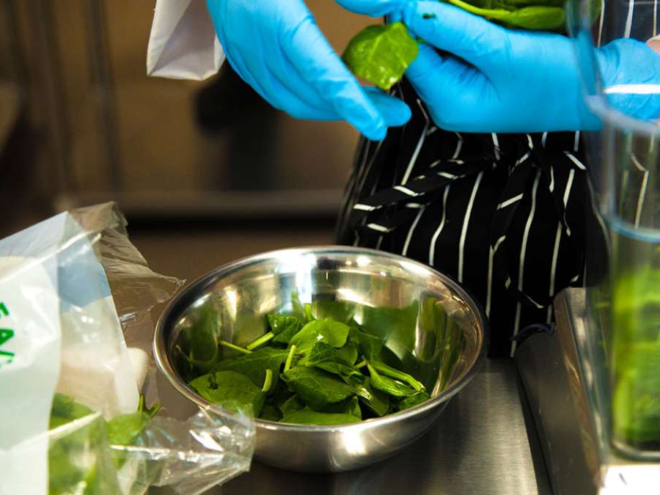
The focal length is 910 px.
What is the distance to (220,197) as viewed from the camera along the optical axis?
7.23ft

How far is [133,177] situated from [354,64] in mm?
1591

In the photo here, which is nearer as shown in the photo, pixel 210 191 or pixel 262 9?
pixel 262 9

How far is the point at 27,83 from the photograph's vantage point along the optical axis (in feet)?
8.30

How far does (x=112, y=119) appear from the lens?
228cm

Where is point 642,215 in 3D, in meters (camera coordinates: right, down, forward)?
(0.18, -0.02, 0.53)

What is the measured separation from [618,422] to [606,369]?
1.7 inches

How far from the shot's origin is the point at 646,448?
552 mm

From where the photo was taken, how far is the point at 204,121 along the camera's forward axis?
2.30 m

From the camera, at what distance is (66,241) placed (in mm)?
583

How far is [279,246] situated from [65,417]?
1.61m

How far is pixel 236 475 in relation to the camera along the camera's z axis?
2.22 ft

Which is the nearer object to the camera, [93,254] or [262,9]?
[93,254]

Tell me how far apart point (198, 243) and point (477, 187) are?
1.34 meters

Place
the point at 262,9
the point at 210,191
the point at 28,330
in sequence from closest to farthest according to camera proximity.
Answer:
the point at 28,330, the point at 262,9, the point at 210,191

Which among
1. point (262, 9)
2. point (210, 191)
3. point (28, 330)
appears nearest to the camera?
point (28, 330)

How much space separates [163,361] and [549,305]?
1.49ft

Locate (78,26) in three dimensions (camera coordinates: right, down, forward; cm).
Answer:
(-63, -56, 233)

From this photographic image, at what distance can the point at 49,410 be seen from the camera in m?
0.56

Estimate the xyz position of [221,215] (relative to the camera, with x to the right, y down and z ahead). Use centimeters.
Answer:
(-27, -8, 226)

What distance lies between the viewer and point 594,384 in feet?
2.03

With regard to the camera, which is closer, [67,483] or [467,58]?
[67,483]

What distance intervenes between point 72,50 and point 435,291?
1848mm
